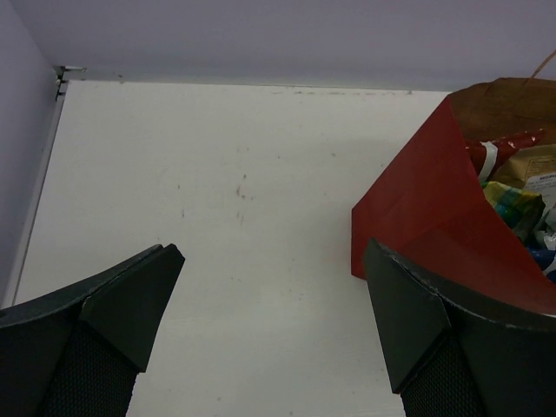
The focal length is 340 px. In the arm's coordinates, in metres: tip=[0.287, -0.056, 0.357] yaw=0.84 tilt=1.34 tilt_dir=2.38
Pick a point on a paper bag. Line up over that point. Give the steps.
Paper bag: at (418, 217)
Spot straight below the gripper: (244, 352)
Error right in the picture ≈ 0.170 m
Error up in the picture ≈ 0.112 m
Picture right, in the arm's axes = (cos(yaw), sin(yaw)) = (cos(0.84), sin(0.84)) = (0.667, 0.745)
Picture up, in the arm's axes = (-sin(yaw), cos(yaw)) = (-0.745, 0.667)
Move = error right × picture right + error up × picture up = 0.170 × (0.667, 0.745) + 0.112 × (-0.745, 0.667) = (0.030, 0.201) m
Goal = tip + move = (0.287, -0.056) + (0.030, 0.201) = (0.317, 0.145) m
Distance to move = √(0.030² + 0.201²) = 0.203 m
Already lined up (within 0.02 m)? 0.203 ≥ 0.02, so no
